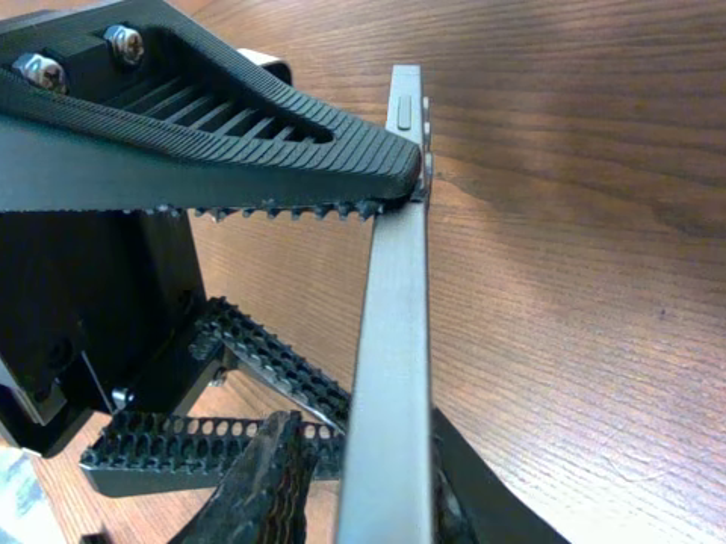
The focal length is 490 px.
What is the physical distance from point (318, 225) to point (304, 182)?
11.75 inches

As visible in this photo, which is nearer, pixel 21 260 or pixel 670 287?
pixel 21 260

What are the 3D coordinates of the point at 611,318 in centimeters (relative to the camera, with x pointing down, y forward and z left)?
(2.1, 22.6, -11.1)

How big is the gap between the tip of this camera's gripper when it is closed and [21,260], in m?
0.074

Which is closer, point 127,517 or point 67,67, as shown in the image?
point 67,67

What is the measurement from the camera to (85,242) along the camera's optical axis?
11.5 centimetres

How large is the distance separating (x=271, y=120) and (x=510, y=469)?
0.212 meters

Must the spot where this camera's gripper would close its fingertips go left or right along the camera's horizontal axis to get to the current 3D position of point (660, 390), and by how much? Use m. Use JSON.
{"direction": "right", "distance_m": 0.127}

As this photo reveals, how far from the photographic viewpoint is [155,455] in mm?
123

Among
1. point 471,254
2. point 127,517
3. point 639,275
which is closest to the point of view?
point 639,275

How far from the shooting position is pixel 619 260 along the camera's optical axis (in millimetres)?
229

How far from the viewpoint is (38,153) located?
0.222 ft

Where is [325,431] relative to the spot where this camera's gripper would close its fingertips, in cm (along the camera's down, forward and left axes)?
(1.3, 4.9, 0.5)

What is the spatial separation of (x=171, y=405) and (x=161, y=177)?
0.296 ft

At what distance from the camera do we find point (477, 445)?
25.2 centimetres

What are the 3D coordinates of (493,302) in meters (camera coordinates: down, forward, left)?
(0.016, 0.264, -0.069)

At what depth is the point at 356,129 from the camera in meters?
0.086

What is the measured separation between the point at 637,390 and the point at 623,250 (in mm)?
62

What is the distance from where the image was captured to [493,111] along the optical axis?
0.292 metres

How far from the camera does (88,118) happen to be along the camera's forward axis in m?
0.069

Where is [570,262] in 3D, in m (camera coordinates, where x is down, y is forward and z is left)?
(-0.005, 0.243, -0.100)

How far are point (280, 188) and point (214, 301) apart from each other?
0.103 meters

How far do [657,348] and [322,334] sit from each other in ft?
0.658

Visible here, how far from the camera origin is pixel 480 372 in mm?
260

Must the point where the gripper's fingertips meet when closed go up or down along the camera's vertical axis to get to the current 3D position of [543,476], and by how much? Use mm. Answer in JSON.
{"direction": "down", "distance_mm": 59}

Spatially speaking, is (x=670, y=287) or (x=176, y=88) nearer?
(x=176, y=88)

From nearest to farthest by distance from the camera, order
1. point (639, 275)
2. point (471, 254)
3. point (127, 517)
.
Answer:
1. point (639, 275)
2. point (471, 254)
3. point (127, 517)
